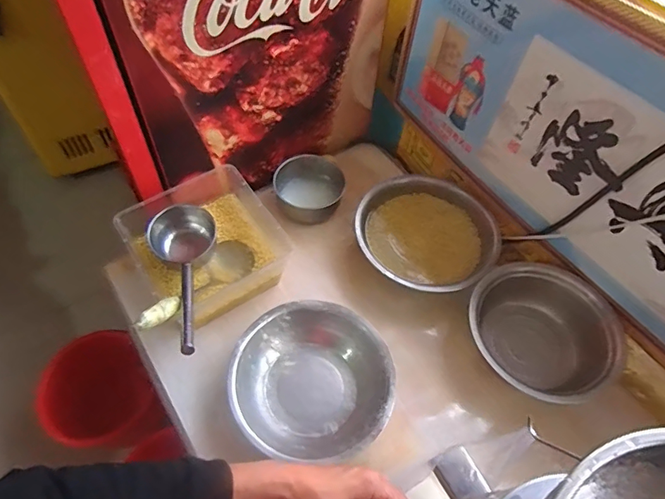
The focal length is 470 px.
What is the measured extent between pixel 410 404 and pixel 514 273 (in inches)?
14.06

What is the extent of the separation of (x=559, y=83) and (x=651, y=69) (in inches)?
6.30

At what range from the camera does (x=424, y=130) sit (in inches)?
50.22

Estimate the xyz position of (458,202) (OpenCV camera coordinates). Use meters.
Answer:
(0.305, -0.113, 1.162)

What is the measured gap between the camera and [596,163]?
88.3cm

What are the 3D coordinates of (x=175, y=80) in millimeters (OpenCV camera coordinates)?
(-312, -336, 906)

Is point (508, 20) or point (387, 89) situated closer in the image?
point (508, 20)

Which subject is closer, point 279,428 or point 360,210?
point 279,428

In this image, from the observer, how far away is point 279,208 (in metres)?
1.196

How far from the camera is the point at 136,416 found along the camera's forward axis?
1.114 metres

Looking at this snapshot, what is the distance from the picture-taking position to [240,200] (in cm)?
110.2

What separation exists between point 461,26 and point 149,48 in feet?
2.102

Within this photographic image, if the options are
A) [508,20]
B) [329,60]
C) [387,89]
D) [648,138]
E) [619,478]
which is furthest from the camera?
[387,89]

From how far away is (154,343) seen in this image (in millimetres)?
945

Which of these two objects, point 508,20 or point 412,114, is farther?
point 412,114

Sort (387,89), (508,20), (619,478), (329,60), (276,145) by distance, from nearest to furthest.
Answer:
(619,478)
(508,20)
(329,60)
(276,145)
(387,89)

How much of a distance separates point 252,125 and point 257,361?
54.4 cm

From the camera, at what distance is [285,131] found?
1.173 m

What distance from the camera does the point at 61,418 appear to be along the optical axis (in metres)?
1.115

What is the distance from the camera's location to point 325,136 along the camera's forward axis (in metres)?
1.266

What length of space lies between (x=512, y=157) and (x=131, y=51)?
0.801 meters

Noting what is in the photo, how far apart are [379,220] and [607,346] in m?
0.529

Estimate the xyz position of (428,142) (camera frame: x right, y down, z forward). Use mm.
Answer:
(259, -291, 1287)
